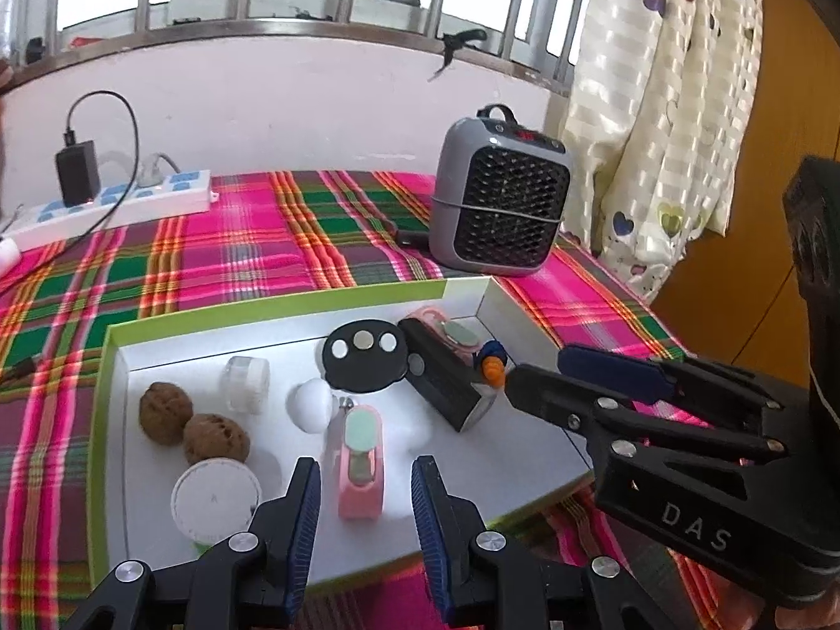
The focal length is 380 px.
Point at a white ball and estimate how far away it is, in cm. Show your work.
Position in the image: (310, 405)
Opposite edges: (298, 384), (326, 429)
Size in the image = √((326 − 298)² + (429 − 384)²) = 53 px
Actual size ≈ 2.5 cm
Distance = focal length × actual size / size in the image = 380 × 2.5 / 53 = 17.9 cm
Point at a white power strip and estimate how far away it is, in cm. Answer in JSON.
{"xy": [164, 202], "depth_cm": 32.2}
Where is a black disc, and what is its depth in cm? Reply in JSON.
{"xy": [365, 355], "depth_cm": 20.3}
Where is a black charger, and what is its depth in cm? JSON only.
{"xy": [77, 171], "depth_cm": 27.3}
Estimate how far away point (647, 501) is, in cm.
6.8
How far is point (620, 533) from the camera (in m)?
0.162
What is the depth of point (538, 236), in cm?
28.5
